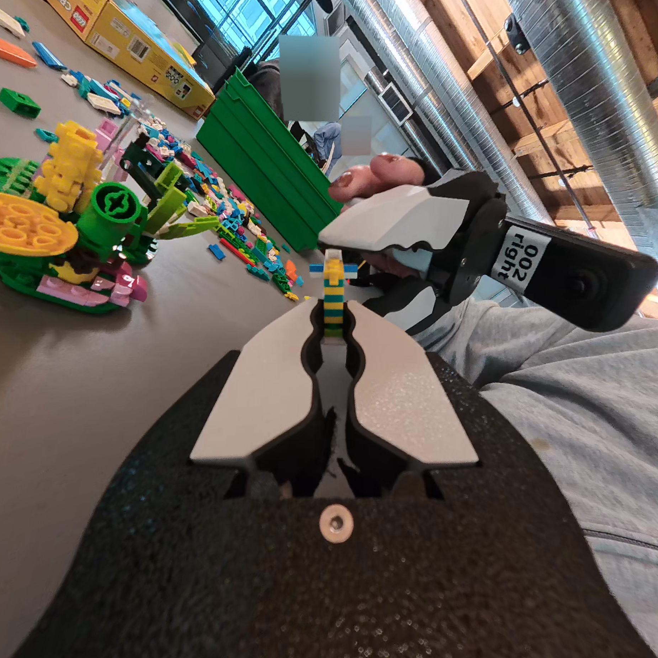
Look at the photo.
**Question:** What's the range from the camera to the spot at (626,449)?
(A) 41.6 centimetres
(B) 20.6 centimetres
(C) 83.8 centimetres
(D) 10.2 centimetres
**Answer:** (B)

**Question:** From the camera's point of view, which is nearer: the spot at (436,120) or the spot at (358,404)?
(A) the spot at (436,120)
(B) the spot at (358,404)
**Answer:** (B)

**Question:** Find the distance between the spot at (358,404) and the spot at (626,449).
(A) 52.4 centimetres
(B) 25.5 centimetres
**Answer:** (B)

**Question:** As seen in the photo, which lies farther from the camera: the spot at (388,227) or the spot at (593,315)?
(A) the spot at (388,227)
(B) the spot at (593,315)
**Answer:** (B)

